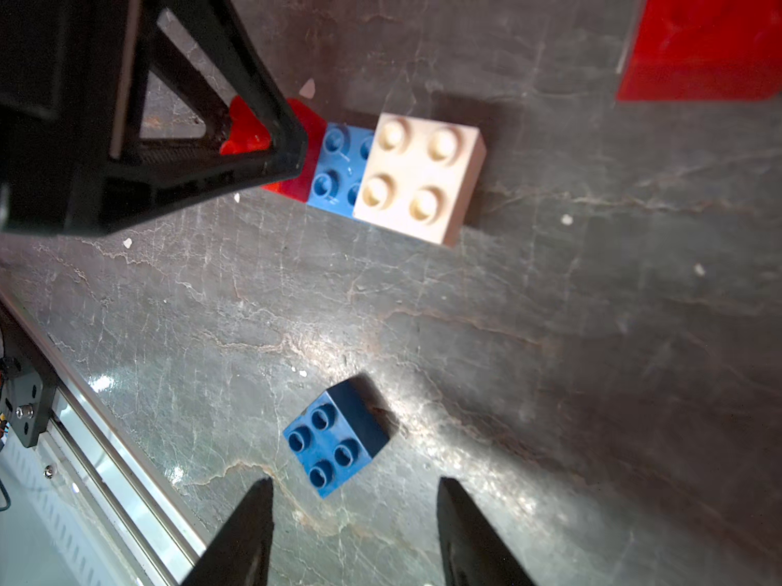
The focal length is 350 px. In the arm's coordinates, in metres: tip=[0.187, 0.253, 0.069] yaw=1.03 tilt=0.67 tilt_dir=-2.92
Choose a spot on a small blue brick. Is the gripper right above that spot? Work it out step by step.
Small blue brick: pixel (336, 438)
Spot straight below the gripper: (420, 434)
Gap right in the image ≈ -0.029 m
Gap up in the image ≈ -0.001 m
Image right, in the arm's axes = (cos(yaw), sin(yaw)) = (cos(1.03), sin(1.03)) = (0.515, 0.857)
Image up, in the arm's axes = (-sin(yaw), cos(yaw)) = (-0.857, 0.515)
Move = gap right × image right + gap up × image up = -0.029 × (0.515, 0.857) + (-0.001) × (-0.857, 0.515) = (-0.014, -0.025) m
New position = tip + move = (0.187, 0.253) + (-0.014, -0.025) = (0.173, 0.228) m
Length of the move = √((-0.014)² + (-0.025)²) = 0.029 m
Lined up (within 0.02 m)? 0.029 ≥ 0.02, so no
